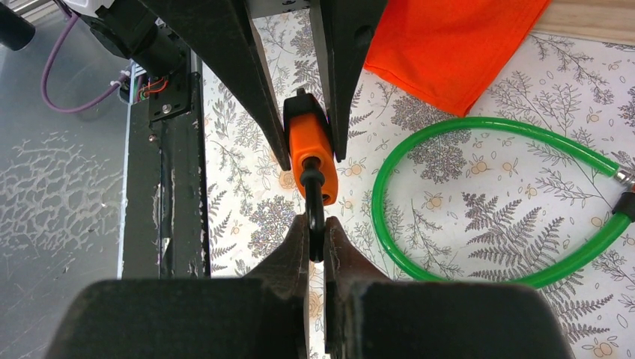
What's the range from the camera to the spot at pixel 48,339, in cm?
41.4 centimetres
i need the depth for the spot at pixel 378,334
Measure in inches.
1.2 inches
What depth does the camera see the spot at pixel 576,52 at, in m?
0.349 metres
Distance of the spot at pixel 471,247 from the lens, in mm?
314 millimetres
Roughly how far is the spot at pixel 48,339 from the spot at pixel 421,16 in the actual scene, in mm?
623 millimetres
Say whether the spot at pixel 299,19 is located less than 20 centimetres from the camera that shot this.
No
